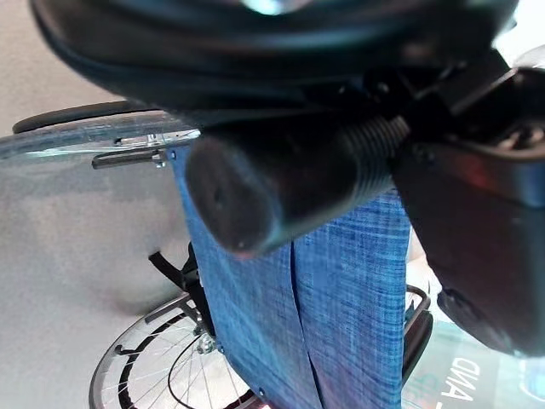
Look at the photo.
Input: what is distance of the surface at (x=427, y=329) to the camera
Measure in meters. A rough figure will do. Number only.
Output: 0.53
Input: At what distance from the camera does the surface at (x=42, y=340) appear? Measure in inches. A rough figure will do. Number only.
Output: 23
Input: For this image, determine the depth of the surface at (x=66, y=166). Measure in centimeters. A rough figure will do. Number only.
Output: 60
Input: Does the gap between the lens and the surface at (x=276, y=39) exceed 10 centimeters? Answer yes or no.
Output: No.
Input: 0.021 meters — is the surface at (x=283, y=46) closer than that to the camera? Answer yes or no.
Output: No.
